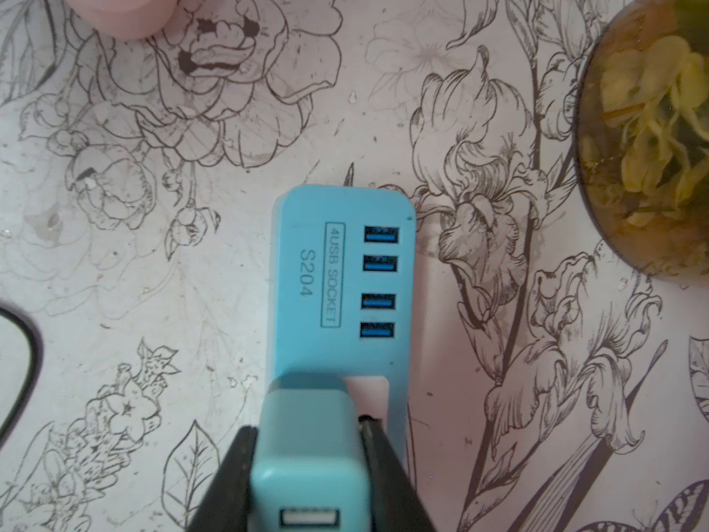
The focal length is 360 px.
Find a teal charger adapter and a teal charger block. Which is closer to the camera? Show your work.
Teal charger adapter: pixel (343, 231), depth ≈ 11.8 cm
Teal charger block: pixel (308, 482), depth ≈ 7.2 cm
Comparison: 7.2 < 11.8
Closer to the camera: teal charger block
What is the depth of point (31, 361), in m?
0.13
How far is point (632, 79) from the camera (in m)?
0.16
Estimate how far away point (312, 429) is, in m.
0.08
